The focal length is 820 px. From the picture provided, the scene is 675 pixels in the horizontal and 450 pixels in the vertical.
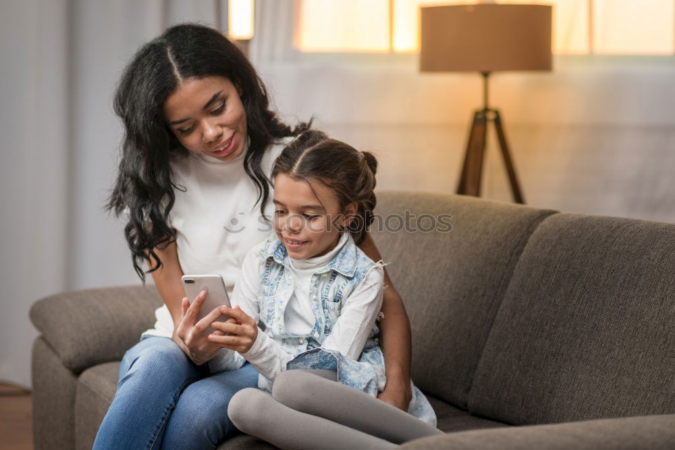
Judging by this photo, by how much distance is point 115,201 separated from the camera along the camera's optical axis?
1.79m

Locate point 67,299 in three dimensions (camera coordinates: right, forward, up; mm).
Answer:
(-755, 2283, -208)

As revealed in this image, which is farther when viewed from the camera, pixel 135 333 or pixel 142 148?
pixel 135 333

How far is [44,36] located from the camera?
121 inches

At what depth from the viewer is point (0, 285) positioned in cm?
322

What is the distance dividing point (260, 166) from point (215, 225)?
0.16 metres

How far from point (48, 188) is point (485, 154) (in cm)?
175

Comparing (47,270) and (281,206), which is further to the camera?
(47,270)

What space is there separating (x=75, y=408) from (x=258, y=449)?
83 centimetres

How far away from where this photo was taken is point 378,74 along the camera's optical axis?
11.2ft

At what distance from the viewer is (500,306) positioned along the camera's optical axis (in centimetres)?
172

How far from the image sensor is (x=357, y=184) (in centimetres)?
155

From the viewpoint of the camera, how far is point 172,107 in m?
1.65

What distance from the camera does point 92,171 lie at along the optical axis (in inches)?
127

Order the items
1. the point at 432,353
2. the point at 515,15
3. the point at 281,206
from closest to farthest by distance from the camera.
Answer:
the point at 281,206, the point at 432,353, the point at 515,15

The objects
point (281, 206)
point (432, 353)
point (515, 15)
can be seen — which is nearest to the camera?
point (281, 206)

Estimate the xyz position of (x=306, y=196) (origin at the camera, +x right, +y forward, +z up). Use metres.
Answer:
(-0.06, 1.49, 0.05)

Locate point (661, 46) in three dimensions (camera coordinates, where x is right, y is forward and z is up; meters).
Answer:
(1.32, 3.33, 0.73)

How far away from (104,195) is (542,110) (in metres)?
1.84

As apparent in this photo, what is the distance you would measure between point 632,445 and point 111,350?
1.41 metres

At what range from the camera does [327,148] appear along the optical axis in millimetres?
1527

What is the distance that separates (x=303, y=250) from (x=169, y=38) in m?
0.56

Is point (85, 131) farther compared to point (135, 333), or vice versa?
point (85, 131)
